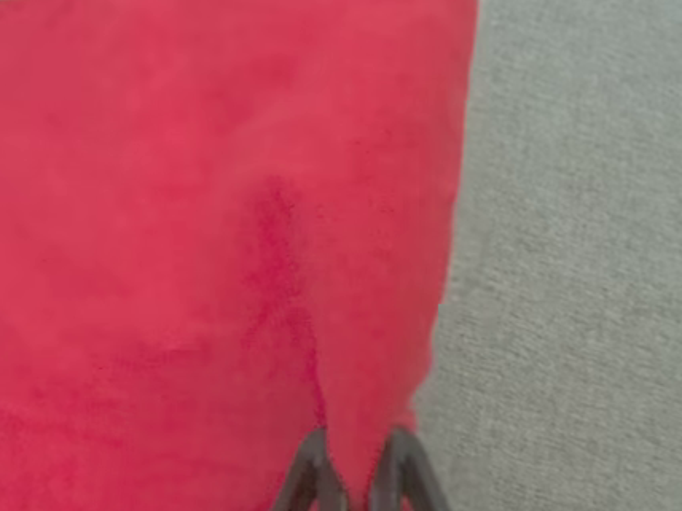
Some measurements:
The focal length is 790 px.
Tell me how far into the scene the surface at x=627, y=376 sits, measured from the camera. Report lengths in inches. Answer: 8.4 inches
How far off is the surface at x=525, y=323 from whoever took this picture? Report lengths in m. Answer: 0.217 meters
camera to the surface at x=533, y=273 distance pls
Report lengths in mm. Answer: 226 millimeters
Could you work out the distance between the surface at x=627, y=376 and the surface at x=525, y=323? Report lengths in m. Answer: 0.032 meters
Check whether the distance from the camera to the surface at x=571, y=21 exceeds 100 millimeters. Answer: yes
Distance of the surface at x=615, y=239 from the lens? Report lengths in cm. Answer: 23.7 centimeters
